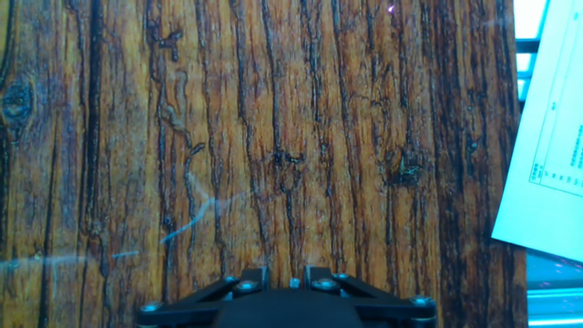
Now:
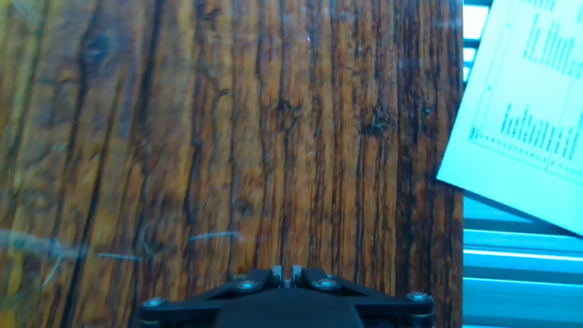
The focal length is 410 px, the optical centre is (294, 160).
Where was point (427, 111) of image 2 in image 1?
[474, 146]
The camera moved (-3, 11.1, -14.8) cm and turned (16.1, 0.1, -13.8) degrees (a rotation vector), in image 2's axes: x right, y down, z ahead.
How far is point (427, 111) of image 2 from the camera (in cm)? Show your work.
In image 1: (474, 146)
Lens distortion: small
Corrected for the turn = (474, 146) rotated by (-16.1, -0.1, 13.8) degrees = (465, 308)
Parallax in y = 308 - 111 = 197 px
Pixels from centre = 308 - 160 = 148 px
Depth = (focal length * move down - pixels from centre * move ahead) / parallax = (410 * 11.1 - 148 * (-14.8)) / 197 = (4551 - (-2190.4)) / 197 = 6741.4 / 197 = 34.2 cm
